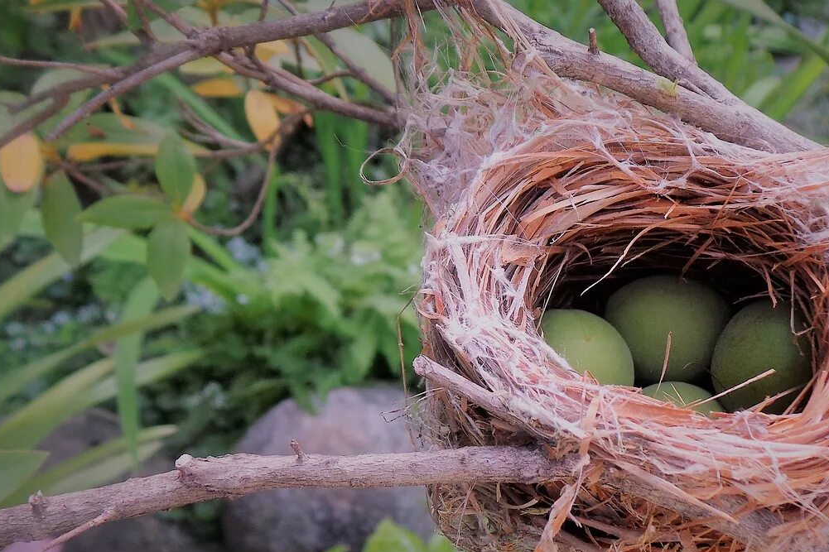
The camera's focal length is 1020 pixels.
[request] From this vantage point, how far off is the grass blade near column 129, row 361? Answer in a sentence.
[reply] Relative to the camera, the grass blade near column 129, row 361 sits at a depth of 39.4 cm.
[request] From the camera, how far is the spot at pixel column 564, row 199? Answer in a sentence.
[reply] From where the picture was taken, the spot at pixel column 564, row 199 is about 21.2 cm away.
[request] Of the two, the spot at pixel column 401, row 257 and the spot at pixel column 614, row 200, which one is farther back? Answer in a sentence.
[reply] Seen from the camera, of the spot at pixel column 401, row 257 and the spot at pixel column 614, row 200 the further one is the spot at pixel column 401, row 257.
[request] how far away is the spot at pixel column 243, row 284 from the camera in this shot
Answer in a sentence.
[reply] The spot at pixel column 243, row 284 appears at a camera distance of 51.6 cm.
